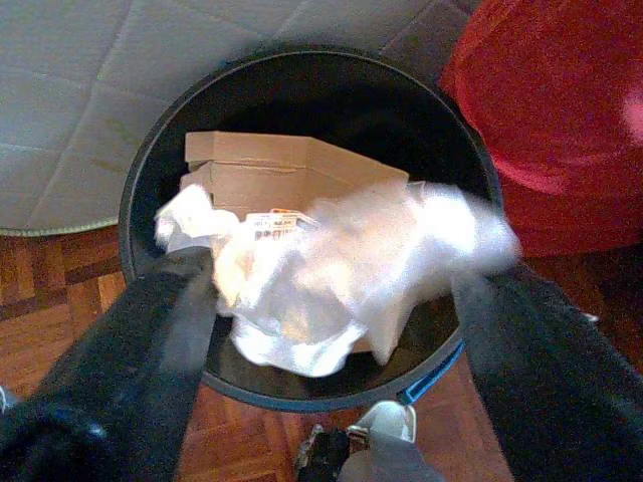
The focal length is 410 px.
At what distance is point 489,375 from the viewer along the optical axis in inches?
3.18

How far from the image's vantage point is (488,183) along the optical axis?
0.32 meters

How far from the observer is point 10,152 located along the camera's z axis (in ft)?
1.31

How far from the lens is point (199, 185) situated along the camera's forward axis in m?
0.38

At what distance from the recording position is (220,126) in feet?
1.28

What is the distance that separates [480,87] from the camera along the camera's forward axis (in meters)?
0.29

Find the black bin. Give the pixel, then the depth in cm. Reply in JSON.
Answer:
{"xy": [152, 162], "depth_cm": 34.3}

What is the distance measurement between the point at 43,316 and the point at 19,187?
0.25 m

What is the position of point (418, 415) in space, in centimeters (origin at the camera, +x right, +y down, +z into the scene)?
(13.2, 24.4, 55.0)

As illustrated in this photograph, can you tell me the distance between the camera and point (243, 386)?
0.30 metres

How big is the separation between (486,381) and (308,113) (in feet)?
1.20

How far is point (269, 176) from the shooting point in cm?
40.7

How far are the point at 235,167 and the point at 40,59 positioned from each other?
0.17 meters

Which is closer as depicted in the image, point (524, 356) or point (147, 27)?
point (524, 356)

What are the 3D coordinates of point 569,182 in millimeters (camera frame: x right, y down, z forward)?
(211, -46, 344)

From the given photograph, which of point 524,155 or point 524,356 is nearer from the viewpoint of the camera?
point 524,356

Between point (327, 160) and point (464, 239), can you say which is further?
point (327, 160)

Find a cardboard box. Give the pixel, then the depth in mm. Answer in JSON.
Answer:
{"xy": [272, 166], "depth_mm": 404}

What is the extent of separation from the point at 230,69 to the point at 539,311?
1.110 feet
